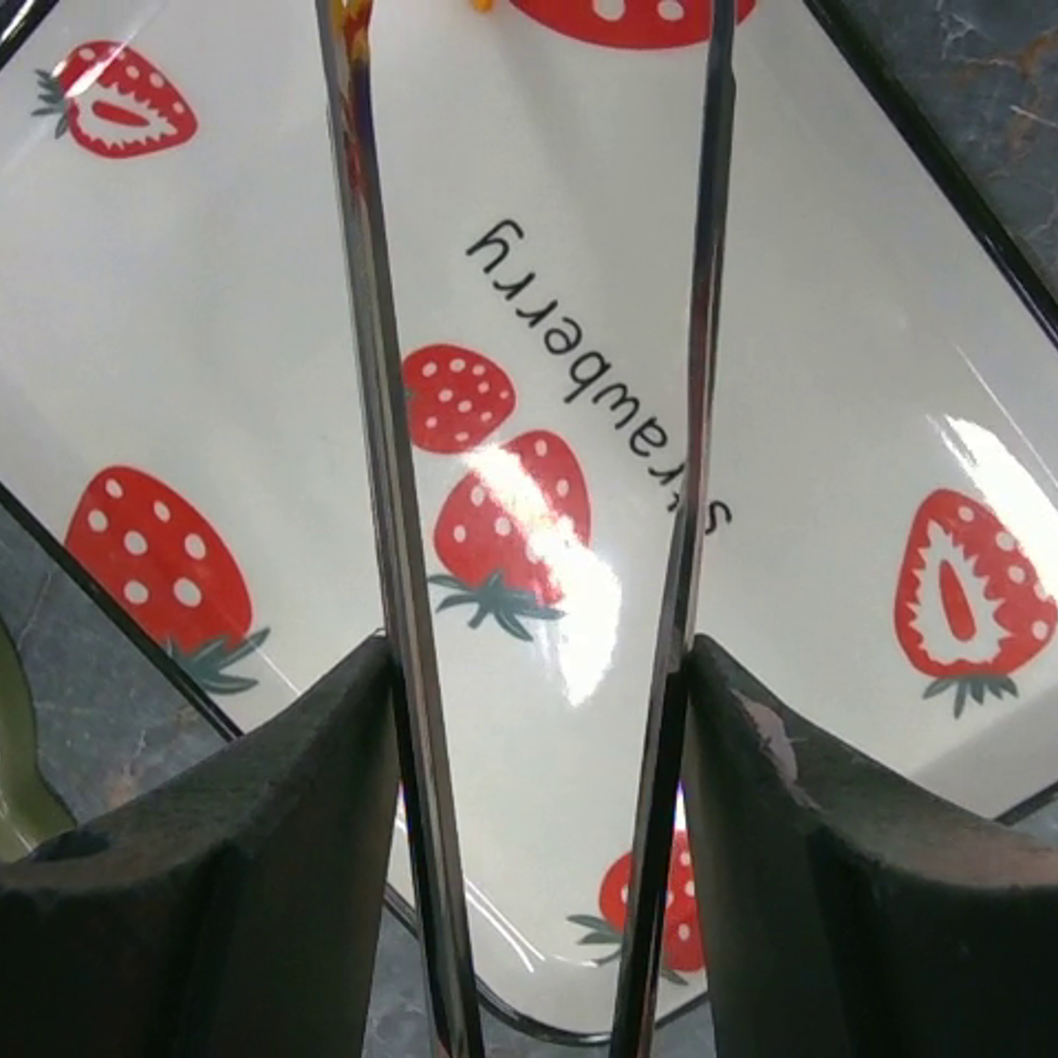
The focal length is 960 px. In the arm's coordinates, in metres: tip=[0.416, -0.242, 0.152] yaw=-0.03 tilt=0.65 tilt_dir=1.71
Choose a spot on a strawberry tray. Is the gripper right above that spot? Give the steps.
Strawberry tray: at (98, 276)
Spot straight below the gripper: (603, 482)
Gap right in the image ≈ -0.147 m
Gap up in the image ≈ 0.061 m
Image right, in the arm's axes = (cos(yaw), sin(yaw)) = (cos(-0.03), sin(-0.03)) = (1.000, -0.030)
Image up, in the arm's axes = (-sin(yaw), cos(yaw)) = (0.030, 1.000)
Move = gap right × image right + gap up × image up = -0.147 × (1.000, -0.030) + 0.061 × (0.030, 1.000) = (-0.145, 0.065) m
Goal = tip + move = (0.416, -0.242) + (-0.145, 0.065) = (0.271, -0.177) m
Distance to move = √((-0.145)² + 0.065²) = 0.159 m
Lined up (within 0.02 m)? 0.159 ≥ 0.02, so no
